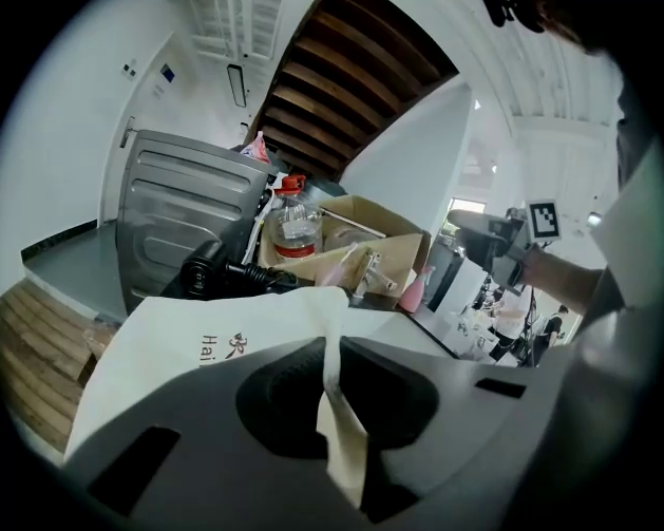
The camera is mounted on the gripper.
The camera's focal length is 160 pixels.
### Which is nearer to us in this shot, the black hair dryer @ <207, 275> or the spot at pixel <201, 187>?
black hair dryer @ <207, 275>

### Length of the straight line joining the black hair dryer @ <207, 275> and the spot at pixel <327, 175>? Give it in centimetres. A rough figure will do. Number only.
237

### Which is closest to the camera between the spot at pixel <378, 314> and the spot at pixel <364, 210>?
spot at pixel <378, 314>

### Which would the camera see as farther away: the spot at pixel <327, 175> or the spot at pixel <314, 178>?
spot at pixel <327, 175>

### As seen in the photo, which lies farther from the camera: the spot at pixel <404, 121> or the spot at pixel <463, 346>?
spot at pixel <404, 121>

